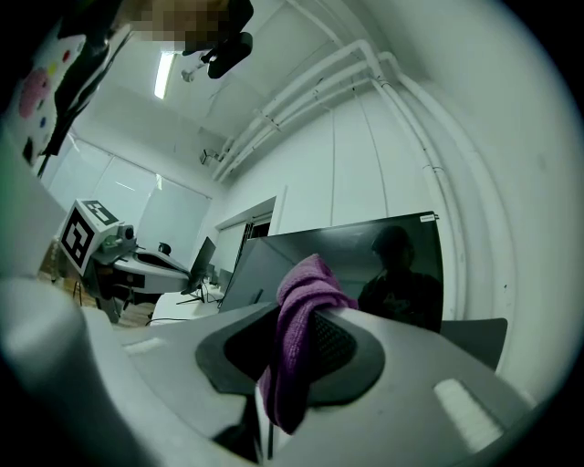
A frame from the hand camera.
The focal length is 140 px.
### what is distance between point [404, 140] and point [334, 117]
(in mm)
It comes to 868mm.

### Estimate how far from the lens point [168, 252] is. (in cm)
The depth is 173.4cm.

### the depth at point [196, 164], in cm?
Depth: 270.5cm.

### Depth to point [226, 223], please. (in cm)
Around 249.1cm.

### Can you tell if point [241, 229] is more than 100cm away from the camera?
yes

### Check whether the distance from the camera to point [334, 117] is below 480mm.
no

